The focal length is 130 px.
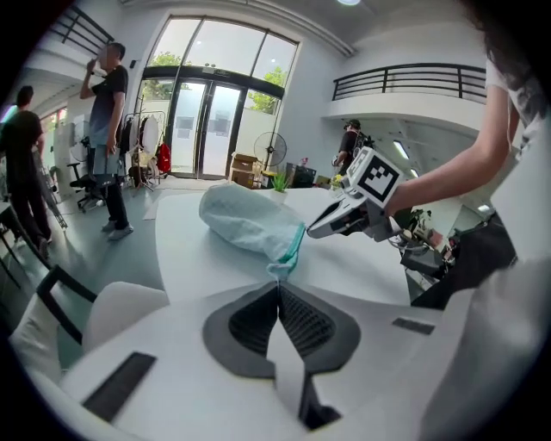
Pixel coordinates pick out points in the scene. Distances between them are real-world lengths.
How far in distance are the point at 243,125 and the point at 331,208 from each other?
135.26 inches

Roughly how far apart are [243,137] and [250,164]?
2.578ft

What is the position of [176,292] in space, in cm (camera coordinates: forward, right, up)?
(11.2, -11.1, -8.3)

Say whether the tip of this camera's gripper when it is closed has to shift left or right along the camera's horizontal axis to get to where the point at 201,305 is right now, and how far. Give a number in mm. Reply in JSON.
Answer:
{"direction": "left", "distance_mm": 87}

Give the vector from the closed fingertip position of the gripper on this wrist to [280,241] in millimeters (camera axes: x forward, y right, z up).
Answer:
(72, -1, 21)

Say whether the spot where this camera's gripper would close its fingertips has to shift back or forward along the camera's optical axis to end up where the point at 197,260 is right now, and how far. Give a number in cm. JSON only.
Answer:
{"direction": "forward", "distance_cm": 5.1}

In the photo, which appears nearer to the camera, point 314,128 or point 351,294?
point 351,294

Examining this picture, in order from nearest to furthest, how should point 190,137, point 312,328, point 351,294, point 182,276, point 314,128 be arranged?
point 312,328 < point 182,276 < point 351,294 < point 190,137 < point 314,128

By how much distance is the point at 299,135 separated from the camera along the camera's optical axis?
117.05 inches

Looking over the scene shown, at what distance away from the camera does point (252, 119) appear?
270.1cm

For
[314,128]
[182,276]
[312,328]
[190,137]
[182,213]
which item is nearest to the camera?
[312,328]

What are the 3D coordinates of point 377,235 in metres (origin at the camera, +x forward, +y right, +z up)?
(0.204, 0.189, -0.031)

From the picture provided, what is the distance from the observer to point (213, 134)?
2.575 m

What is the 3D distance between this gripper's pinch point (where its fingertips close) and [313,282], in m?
0.102

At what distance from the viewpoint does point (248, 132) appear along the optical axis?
2.823 metres

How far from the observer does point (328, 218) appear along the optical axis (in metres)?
0.231

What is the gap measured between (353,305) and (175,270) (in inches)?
10.02

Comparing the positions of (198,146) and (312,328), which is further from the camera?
(198,146)

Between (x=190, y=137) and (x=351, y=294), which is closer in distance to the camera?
(x=351, y=294)

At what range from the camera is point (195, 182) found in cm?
271.2

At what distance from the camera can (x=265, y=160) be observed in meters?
3.097

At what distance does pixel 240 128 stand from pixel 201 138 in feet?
3.183

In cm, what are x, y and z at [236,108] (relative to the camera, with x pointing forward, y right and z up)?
(244.0, -92.3, 259.4)

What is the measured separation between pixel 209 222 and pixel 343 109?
3878mm

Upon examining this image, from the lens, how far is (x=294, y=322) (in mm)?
81

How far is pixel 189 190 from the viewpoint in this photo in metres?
2.259

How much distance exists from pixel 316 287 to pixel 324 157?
4074mm
